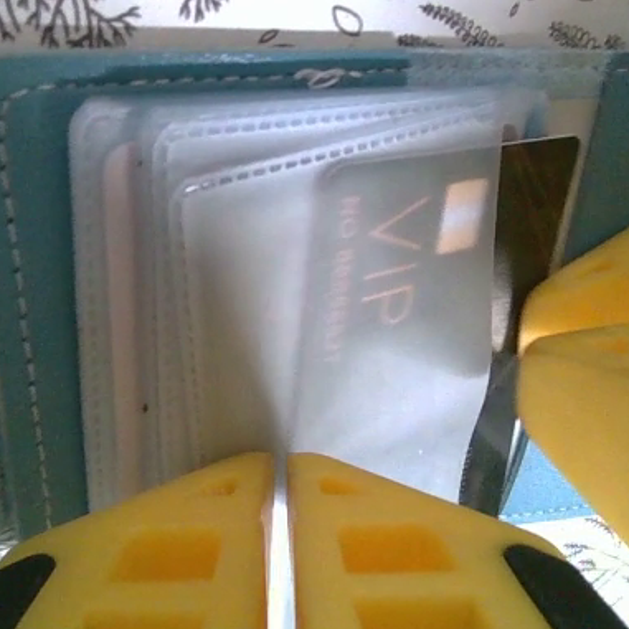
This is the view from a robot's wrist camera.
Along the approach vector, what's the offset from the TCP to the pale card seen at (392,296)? Around 0.5 inches to go.
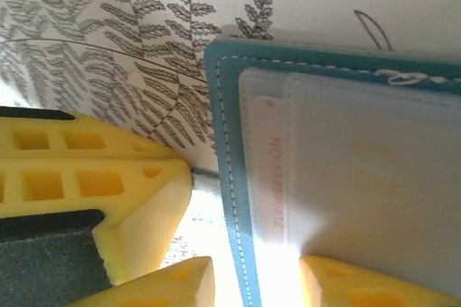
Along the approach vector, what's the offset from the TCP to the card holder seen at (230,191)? Around 0.4 inches to go.
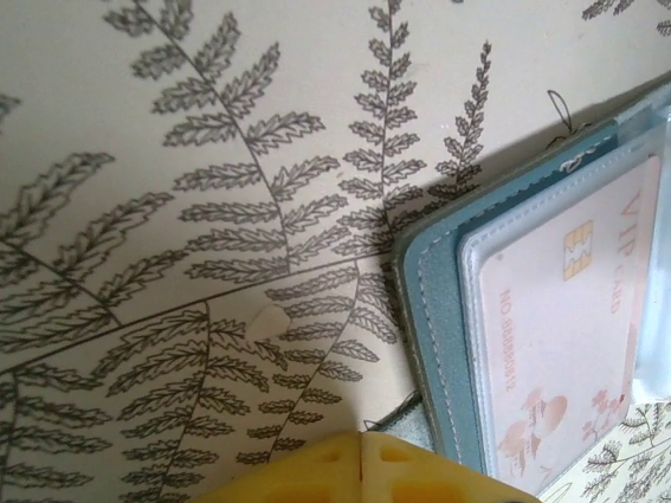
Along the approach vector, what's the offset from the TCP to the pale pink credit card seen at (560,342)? Around 0.8 inches to go.
